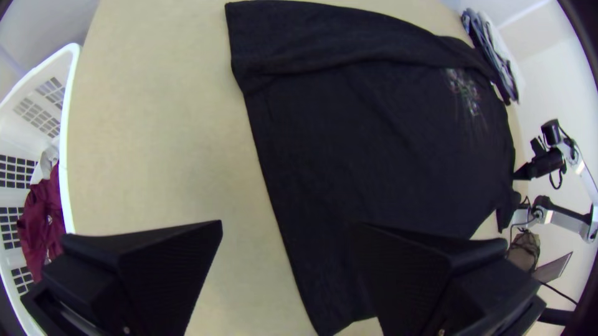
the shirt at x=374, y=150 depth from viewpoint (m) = 0.233
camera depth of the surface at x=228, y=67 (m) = 0.208
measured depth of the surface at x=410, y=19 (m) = 0.293
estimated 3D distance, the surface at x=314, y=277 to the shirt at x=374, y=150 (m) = 0.156
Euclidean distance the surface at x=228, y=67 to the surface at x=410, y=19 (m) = 0.379
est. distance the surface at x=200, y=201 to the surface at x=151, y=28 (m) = 0.232
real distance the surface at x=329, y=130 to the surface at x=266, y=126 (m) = 0.067
